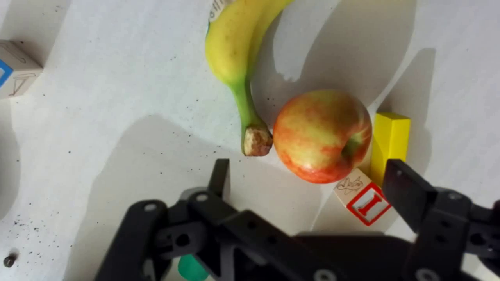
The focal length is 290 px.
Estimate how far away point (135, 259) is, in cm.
8.3
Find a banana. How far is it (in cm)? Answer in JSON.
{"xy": [242, 18], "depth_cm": 18.3}
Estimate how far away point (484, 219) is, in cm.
11.1
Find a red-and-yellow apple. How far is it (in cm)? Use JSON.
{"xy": [322, 133], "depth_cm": 17.6}
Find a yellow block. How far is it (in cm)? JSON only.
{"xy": [391, 127], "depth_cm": 21.8}
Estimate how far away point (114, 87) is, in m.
0.22
